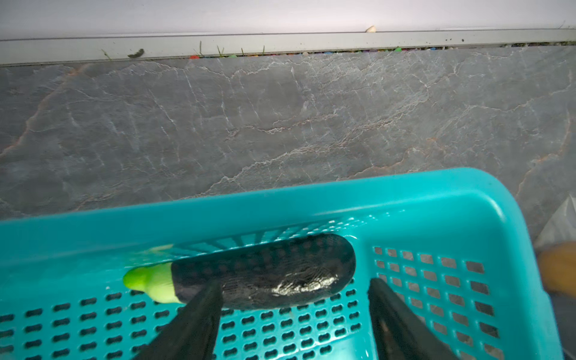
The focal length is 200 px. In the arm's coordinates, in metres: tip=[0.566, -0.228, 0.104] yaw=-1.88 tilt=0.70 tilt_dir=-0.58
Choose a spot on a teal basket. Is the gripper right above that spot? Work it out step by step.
Teal basket: pixel (435, 229)
Going straight down, the gripper lands at: (274, 271)
Error right in the image: about 0.097 m
Error up in the image: about 0.026 m
Image right, in the arm's axes = (cos(yaw), sin(yaw)) = (cos(-1.88), sin(-1.88)) = (-0.304, -0.953)
Image up, in the arm's axes = (-sin(yaw), cos(yaw)) = (0.953, -0.304)
Move = error right * image right + error up * image up = 0.097 * (-0.304, -0.953) + 0.026 * (0.953, -0.304) = (-0.005, -0.100) m
Goal = tip + move = (0.566, -0.228) + (-0.005, -0.100) = (0.561, -0.328) m
Distance to move = sqrt((-0.005)^2 + (-0.100)^2) = 0.100 m
Lined up (within 0.02 m)? 0.100 >= 0.02, so no
